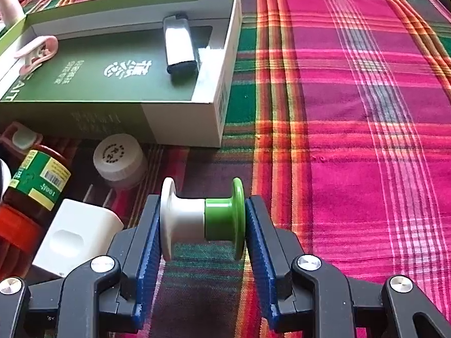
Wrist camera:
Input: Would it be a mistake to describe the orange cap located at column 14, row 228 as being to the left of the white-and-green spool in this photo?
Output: No.
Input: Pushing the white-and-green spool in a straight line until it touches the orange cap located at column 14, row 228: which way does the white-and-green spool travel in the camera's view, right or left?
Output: Left.
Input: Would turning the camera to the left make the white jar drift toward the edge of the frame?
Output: No.
